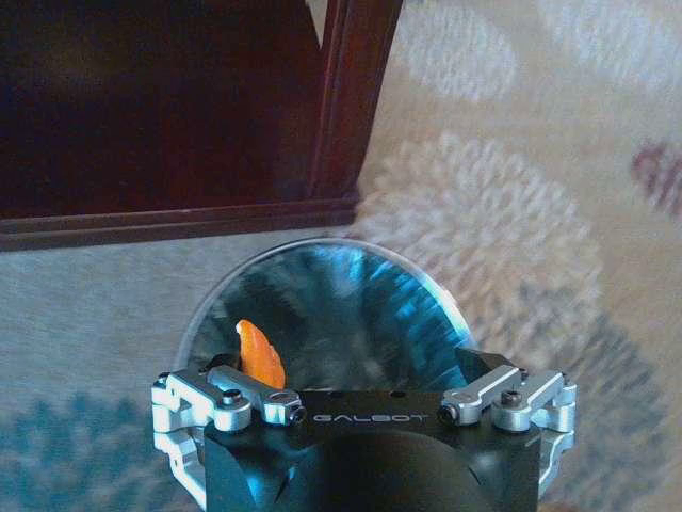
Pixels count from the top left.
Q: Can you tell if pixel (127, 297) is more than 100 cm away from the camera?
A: No.
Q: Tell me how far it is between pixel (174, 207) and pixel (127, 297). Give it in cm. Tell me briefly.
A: Straight line: 13.4 cm.
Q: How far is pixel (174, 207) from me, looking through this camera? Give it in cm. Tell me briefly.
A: It's 52.8 cm away.
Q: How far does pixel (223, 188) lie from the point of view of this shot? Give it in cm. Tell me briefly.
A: Looks like 54.7 cm.
